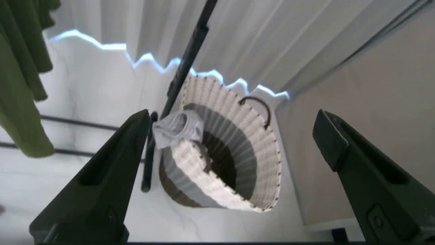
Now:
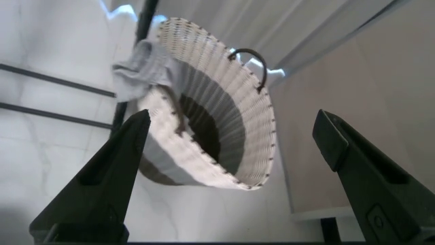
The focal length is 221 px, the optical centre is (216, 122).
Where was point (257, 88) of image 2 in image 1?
[263, 126]
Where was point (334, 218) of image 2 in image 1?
[343, 229]
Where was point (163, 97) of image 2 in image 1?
[192, 145]
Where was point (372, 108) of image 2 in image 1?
[367, 129]
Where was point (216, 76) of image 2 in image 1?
[229, 115]
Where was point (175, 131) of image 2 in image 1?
[203, 170]
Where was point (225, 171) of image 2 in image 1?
[243, 199]
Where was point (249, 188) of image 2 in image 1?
[262, 211]
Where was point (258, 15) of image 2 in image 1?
[261, 53]
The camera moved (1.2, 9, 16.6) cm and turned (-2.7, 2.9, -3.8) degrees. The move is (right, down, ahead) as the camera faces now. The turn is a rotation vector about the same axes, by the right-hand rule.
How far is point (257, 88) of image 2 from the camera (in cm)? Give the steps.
Same point in image 1: (263, 126)
Lens distortion: small
Without the rotation = (263, 126) rotated by (2.7, -2.9, 3.8) degrees = (251, 118)
Parallax in y = 118 − 88 = 30 px
Pixels from centre = 118 − 122 = -4 px
Depth = (focal length × move down − pixels from centre × move ahead) ÷ parallax = (221 × 9 − (-4) × 16.6) ÷ 30 = (1989 − (-66.4)) ÷ 30 = 2055.4 ÷ 30 = 68.5 cm
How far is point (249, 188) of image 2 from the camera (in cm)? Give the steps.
Same point in image 1: (262, 211)
Lens distortion: small
Without the rotation = (262, 211) rotated by (2.7, -2.9, 3.8) degrees = (244, 201)
Parallax in y = 201 − 188 = 13 px
Pixels from centre = 201 − 122 = 79 px
Depth = (focal length × move down − pixels from centre × move ahead) ÷ parallax = (221 × 9 − 79 × 16.6) ÷ 13 = (1989 − 1311.4) ÷ 13 = 677.6 ÷ 13 = 52.1 cm
